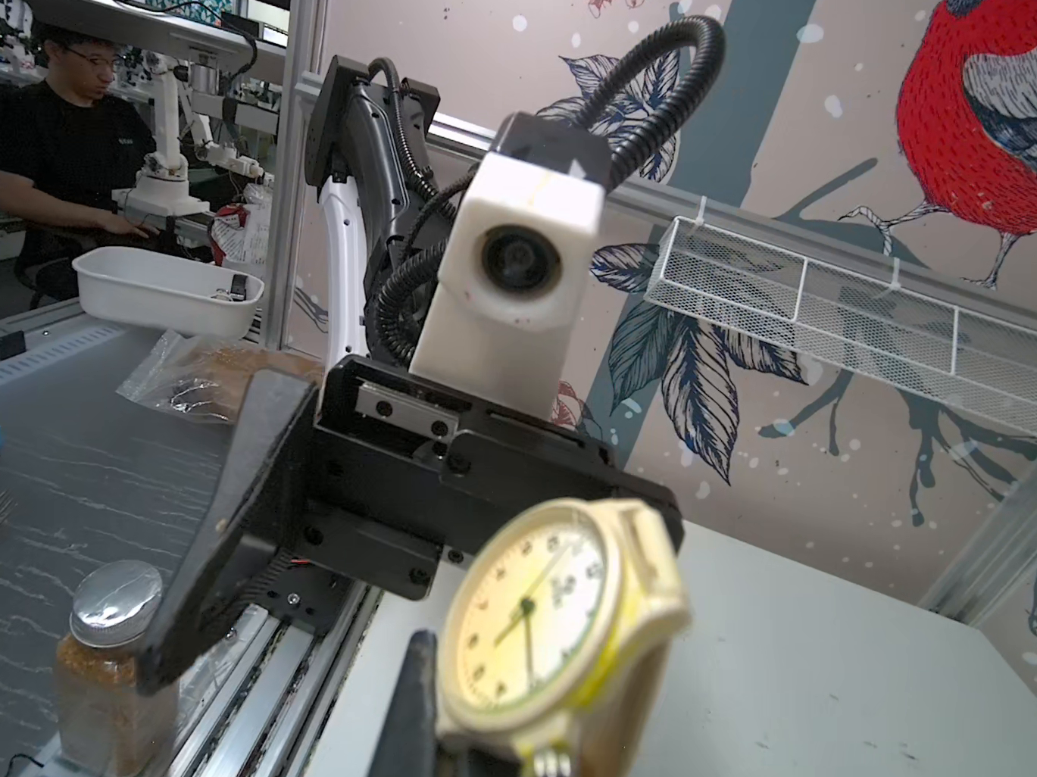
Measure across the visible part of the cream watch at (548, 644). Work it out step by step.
Physical size ~ 3.0 cm
Edge pixels: (452, 605), (657, 688)
Size in pixels = sqrt((657 - 452)**2 + (688 - 605)**2) = 221 px
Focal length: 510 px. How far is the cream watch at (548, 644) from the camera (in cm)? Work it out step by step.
Depth = focal length * physical size / size in pixels = 510 * 3.0 / 221 = 6.9 cm
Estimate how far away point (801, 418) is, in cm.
67.9
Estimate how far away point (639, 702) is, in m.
0.065
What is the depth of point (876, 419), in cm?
65.8
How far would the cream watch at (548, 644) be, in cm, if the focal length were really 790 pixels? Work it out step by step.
Depth = focal length * physical size / size in pixels = 790 * 3.0 / 221 = 10.7 cm
